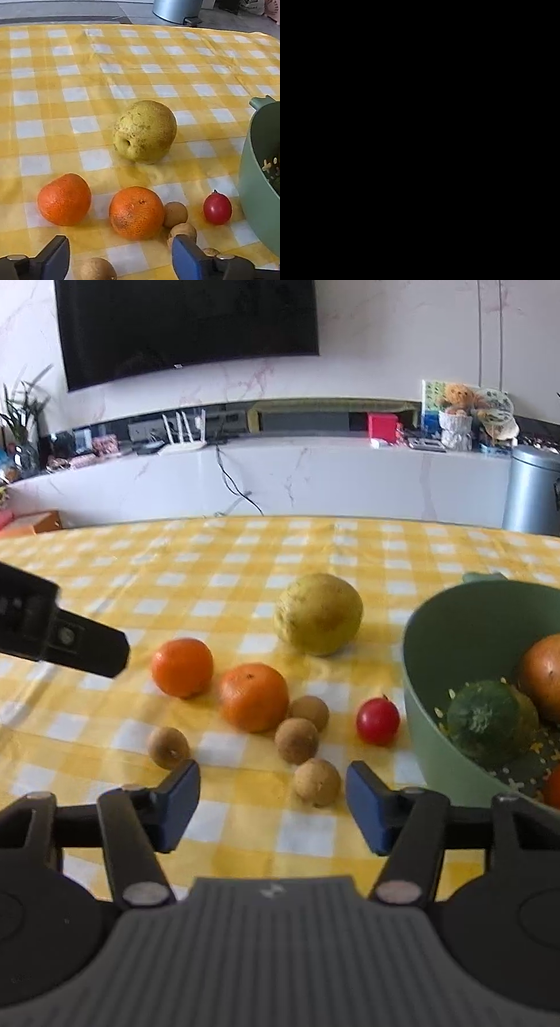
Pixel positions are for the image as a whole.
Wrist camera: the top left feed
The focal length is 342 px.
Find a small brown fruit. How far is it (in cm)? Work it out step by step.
Pixel: (98, 273)
Endpoints: (79, 274), (116, 274)
Size in the image = 116 − 79 = 37 px
Actual size ≈ 2.7 cm
Depth = focal length × actual size / size in the image = 342 × 2.7 / 37 = 25.0 cm
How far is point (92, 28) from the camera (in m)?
0.546
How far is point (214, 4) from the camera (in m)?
1.898
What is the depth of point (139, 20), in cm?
155.4
